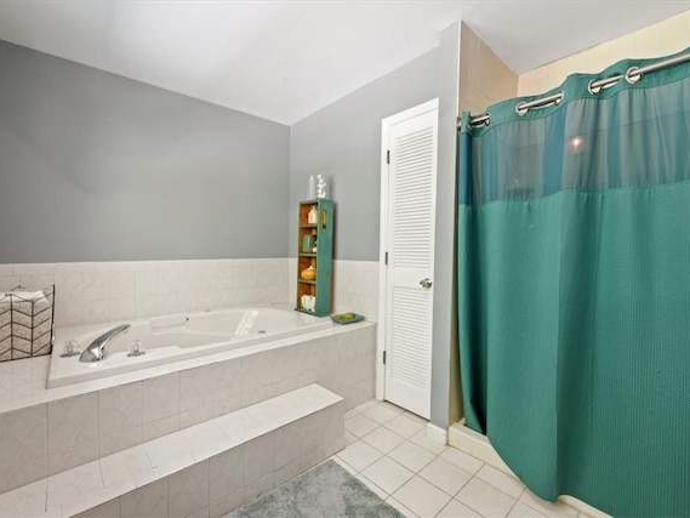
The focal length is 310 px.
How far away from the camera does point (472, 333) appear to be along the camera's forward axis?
187cm

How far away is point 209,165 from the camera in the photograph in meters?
2.89

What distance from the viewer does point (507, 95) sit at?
2.21 metres

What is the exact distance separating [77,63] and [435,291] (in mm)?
3013

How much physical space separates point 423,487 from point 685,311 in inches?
53.2

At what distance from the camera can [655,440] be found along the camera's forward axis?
4.02 ft

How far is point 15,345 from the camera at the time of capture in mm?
1709

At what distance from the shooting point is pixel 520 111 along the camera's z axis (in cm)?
159

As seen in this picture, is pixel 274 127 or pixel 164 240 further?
pixel 274 127

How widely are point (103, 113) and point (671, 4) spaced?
3603mm

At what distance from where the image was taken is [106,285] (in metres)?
2.38

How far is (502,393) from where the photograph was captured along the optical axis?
1.64m

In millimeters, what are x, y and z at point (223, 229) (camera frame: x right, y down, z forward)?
(-1173, -281, 2994)

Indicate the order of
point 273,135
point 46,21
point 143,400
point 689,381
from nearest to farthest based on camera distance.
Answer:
point 689,381
point 143,400
point 46,21
point 273,135

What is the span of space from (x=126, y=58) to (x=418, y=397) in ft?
10.4

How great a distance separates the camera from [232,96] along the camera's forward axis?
2.79 m

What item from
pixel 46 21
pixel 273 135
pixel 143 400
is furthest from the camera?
pixel 273 135

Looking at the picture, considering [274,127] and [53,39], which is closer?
[53,39]

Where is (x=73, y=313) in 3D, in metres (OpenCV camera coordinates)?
(-1.98, 0.40, 2.25)

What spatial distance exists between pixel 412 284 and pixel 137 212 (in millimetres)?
2267

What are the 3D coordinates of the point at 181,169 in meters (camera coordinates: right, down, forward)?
(-1.44, -0.79, 2.73)

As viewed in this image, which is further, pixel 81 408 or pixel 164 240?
pixel 164 240

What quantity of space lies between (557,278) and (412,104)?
5.00ft
